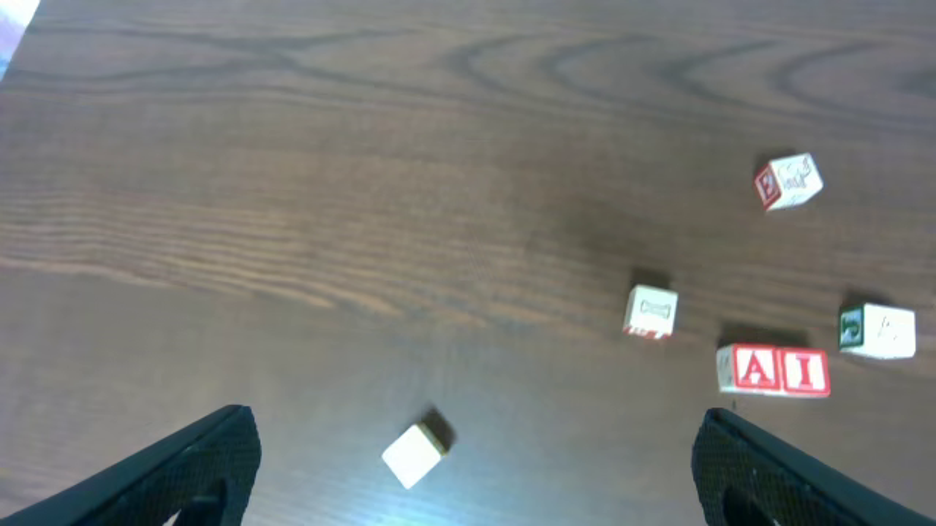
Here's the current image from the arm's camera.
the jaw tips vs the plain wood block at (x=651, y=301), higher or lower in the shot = lower
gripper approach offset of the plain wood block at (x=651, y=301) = 22 centimeters
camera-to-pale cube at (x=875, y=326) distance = 32 centimeters
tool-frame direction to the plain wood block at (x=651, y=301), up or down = down
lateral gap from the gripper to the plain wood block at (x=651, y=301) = 13 centimeters right
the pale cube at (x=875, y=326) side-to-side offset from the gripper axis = 27 centimeters right
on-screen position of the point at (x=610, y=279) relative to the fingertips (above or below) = above
